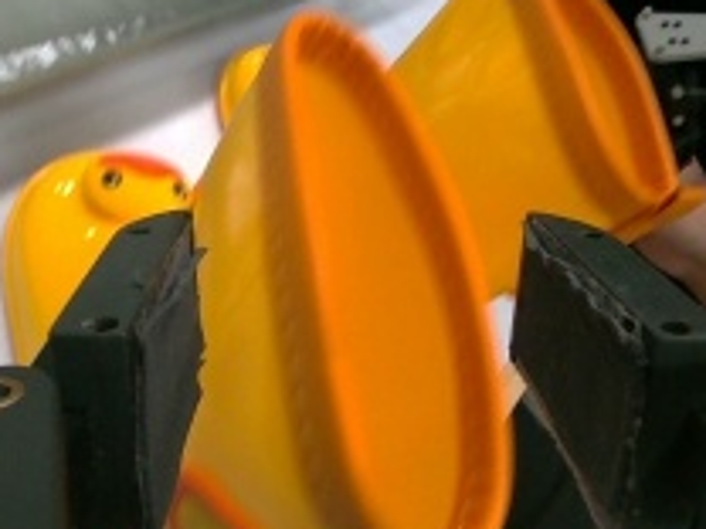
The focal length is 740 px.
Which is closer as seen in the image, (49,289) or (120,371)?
(120,371)

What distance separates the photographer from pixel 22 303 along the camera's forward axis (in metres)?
0.285

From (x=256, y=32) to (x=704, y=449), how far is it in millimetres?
442

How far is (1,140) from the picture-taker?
13.25 inches

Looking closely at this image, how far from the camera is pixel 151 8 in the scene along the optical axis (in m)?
0.433

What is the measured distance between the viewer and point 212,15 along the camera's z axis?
458 mm

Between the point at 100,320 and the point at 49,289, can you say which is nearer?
the point at 100,320

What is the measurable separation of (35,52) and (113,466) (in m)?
0.348

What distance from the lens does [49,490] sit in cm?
6.0

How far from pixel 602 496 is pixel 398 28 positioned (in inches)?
20.63

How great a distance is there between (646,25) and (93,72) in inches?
13.03

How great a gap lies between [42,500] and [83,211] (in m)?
0.253

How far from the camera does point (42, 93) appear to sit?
362 millimetres

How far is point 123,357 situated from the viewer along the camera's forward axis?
0.076 meters

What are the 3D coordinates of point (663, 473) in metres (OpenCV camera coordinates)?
(0.034, 0.023, 0.082)

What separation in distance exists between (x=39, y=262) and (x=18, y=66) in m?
0.130

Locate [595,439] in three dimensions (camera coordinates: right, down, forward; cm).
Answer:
(2.9, 2.1, 8.9)

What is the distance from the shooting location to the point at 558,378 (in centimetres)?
9.8

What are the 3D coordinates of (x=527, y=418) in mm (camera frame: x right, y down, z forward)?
(122, 109, 524)

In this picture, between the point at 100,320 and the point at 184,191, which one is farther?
the point at 184,191

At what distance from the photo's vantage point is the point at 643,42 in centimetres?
47.8
